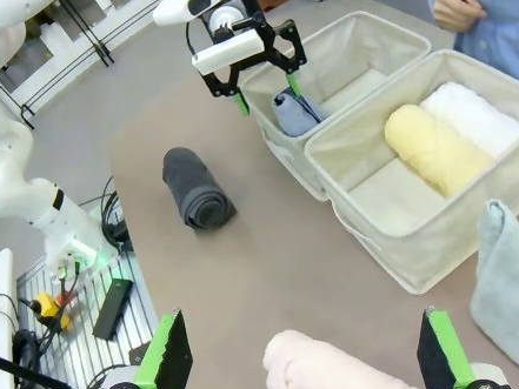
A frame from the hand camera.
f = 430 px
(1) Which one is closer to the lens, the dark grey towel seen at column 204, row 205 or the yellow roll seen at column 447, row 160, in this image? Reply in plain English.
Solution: Comparing the dark grey towel seen at column 204, row 205 and the yellow roll seen at column 447, row 160, the smaller distance from the camera belongs to the yellow roll.
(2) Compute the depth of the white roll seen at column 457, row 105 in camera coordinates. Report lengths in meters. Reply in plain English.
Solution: Along the camera's viewing axis, the white roll seen at column 457, row 105 is 0.594 m out.
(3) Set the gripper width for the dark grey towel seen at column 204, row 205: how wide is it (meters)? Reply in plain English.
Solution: From the image, the width of the dark grey towel seen at column 204, row 205 is estimated at 0.075 m.
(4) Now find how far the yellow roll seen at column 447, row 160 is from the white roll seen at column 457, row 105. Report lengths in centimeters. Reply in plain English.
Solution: The estimated distance from the yellow roll seen at column 447, row 160 to the white roll seen at column 457, row 105 is 10.4 cm.
